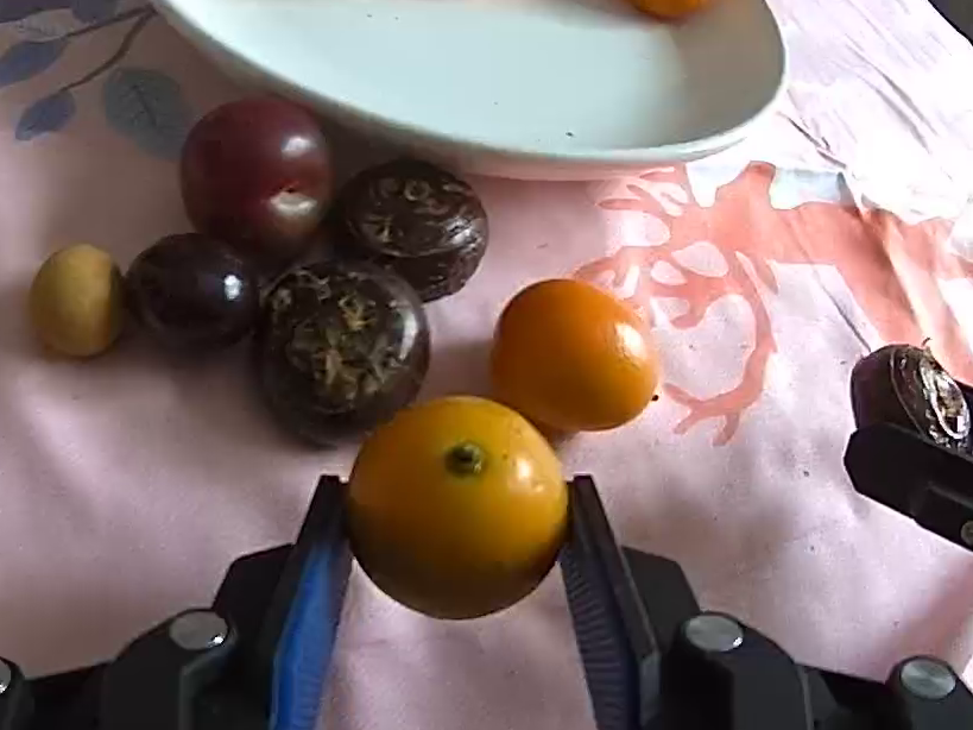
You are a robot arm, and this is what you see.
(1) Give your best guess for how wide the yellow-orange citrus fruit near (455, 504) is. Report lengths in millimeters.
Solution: 33
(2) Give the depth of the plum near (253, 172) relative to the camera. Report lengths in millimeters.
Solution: 161
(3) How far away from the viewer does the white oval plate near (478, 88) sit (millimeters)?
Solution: 231
